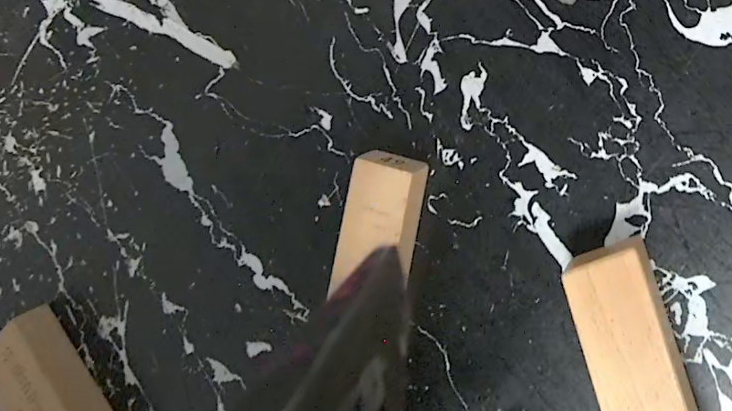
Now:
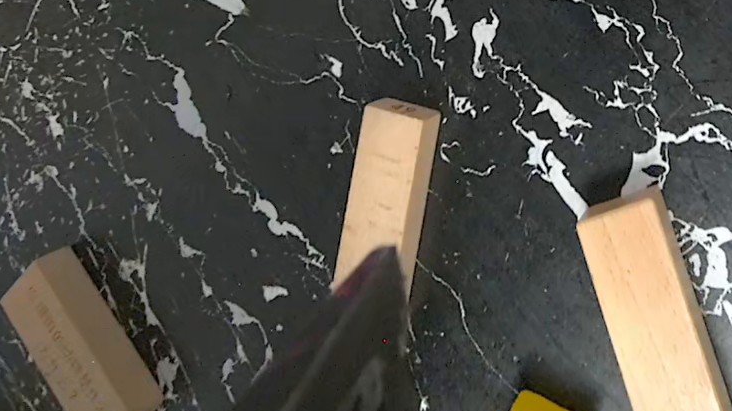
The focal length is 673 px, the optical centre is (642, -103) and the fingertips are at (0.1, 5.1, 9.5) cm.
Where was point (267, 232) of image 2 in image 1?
[252, 287]
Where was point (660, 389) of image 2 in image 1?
out of view
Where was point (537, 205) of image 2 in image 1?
[522, 256]
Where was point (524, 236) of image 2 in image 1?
[509, 287]
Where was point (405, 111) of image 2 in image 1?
[394, 163]
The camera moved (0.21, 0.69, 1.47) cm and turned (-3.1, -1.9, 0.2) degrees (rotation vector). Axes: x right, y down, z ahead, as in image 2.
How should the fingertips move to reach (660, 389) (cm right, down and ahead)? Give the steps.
In image 1: out of view, so can't triangulate
Depth ≈ 22.3 cm
Right of the camera ≈ 0.6 cm
Down from the camera ≈ 15.2 cm
Offset = (right, down, depth) - fingertips = (0.6, 15.2, 22.3) - (0.1, 5.1, 9.5) = (0.5, 10.1, 12.8) cm
If I closed now, would that point be between the fingertips? no
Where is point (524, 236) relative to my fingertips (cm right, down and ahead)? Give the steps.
In image 1: (509, 287)
Lens distortion: small, but non-square pixels can throw off triangulation
Depth ≈ 25.1 cm
Right of the camera ≈ -4.4 cm
Down from the camera ≈ 11.8 cm
Offset = (right, down, depth) - fingertips = (-4.4, 11.8, 25.1) - (0.1, 5.1, 9.5) = (-4.5, 6.7, 15.6) cm
If I closed now, would that point be between the fingertips? no
